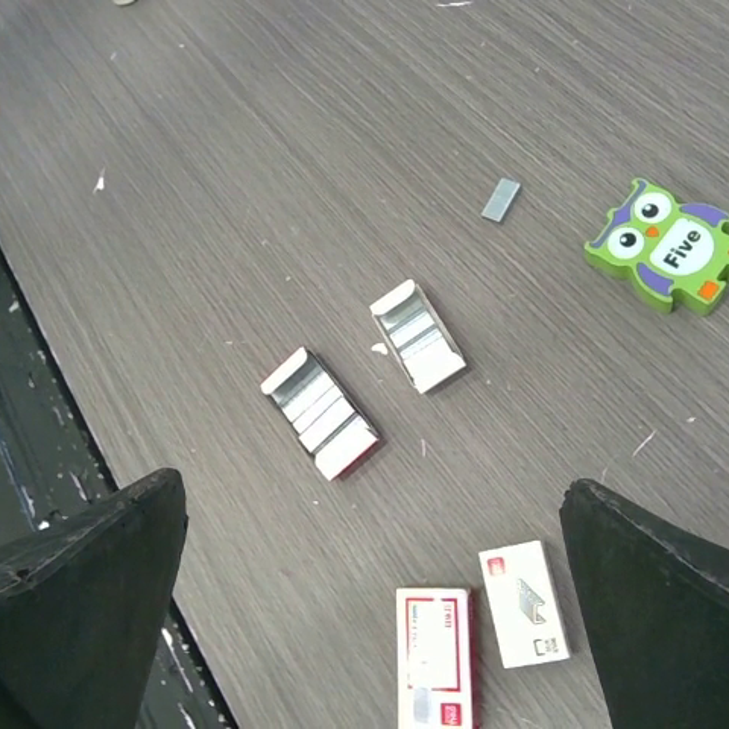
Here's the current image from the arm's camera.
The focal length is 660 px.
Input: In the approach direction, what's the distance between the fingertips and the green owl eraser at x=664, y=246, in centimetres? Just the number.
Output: 18
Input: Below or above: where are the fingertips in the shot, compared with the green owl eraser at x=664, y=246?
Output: below
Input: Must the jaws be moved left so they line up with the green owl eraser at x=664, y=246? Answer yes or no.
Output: no
